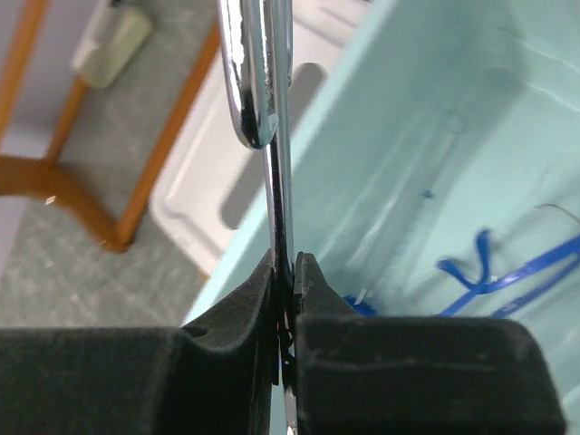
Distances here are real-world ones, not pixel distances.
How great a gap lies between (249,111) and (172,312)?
41.4cm

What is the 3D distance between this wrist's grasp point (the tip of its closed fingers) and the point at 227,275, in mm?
84

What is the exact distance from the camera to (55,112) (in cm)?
51.7

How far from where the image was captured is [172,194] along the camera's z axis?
0.42 m

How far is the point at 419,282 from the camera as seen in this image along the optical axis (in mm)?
306

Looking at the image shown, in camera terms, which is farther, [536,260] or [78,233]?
[78,233]

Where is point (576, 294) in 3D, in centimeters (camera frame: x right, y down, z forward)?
(19.2, 5.2, 25.2)

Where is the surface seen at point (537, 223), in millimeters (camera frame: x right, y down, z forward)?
(172, 4, 263)

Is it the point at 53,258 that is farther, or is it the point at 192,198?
the point at 53,258

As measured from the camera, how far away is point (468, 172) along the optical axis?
0.28 m

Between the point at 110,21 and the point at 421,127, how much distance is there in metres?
0.36

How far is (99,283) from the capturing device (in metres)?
0.52

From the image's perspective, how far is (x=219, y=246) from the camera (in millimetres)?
394

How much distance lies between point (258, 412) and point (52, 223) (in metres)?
0.60

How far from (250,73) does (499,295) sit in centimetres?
26.9

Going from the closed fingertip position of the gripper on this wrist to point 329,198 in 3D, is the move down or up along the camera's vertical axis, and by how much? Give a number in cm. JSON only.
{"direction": "up", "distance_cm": 3.0}

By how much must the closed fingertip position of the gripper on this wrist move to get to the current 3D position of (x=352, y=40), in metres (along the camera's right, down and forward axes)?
(0.027, -0.100, 0.031)

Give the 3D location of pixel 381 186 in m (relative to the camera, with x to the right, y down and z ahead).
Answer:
(0.071, -0.024, 0.301)

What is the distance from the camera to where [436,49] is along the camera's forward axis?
0.23m

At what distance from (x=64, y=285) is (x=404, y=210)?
487 mm

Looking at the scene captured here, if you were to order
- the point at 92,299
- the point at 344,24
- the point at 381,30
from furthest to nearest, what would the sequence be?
1. the point at 92,299
2. the point at 344,24
3. the point at 381,30

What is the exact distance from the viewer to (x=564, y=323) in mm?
256

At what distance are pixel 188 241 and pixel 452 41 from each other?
305 mm

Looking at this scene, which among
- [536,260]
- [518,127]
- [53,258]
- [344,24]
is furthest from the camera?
[53,258]

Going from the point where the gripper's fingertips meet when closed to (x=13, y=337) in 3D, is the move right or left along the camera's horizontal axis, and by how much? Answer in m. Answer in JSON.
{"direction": "left", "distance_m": 0.026}

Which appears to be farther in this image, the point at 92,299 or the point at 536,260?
the point at 92,299

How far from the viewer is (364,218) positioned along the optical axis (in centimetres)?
31.1
